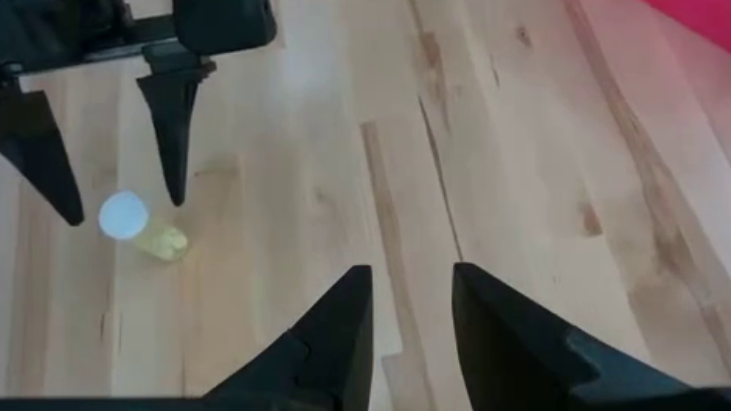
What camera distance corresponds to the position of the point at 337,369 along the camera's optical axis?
6.5cm

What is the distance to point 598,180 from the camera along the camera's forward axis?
31.2 cm

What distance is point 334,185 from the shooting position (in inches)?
13.20

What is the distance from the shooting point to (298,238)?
0.324 metres

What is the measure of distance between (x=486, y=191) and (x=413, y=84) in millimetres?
95

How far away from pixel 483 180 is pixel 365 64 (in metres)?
0.124

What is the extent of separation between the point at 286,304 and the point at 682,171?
0.842 feet

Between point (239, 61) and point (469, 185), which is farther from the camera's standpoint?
point (239, 61)

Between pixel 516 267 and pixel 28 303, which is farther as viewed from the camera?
pixel 28 303

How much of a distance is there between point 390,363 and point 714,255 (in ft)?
0.646

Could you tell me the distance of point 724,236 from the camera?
0.289m

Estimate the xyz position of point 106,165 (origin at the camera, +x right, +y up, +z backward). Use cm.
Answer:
(-18.6, 2.9, -36.6)

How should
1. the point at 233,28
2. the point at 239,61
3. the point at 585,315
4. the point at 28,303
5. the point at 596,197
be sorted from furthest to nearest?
1. the point at 239,61
2. the point at 28,303
3. the point at 596,197
4. the point at 585,315
5. the point at 233,28

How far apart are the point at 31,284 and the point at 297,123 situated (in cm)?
20.6

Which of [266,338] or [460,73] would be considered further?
[460,73]

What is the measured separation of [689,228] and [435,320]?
16.0 cm

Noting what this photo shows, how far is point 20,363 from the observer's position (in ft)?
1.040

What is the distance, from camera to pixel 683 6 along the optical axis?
1.099ft

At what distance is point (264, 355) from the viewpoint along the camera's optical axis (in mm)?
69

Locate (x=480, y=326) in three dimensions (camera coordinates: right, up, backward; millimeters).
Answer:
(19, -21, -86)

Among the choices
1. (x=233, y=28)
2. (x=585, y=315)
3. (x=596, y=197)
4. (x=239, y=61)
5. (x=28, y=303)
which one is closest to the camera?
(x=233, y=28)

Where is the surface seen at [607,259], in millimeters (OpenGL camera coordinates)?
(142, -32, -293)

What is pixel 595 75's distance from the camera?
0.341 metres
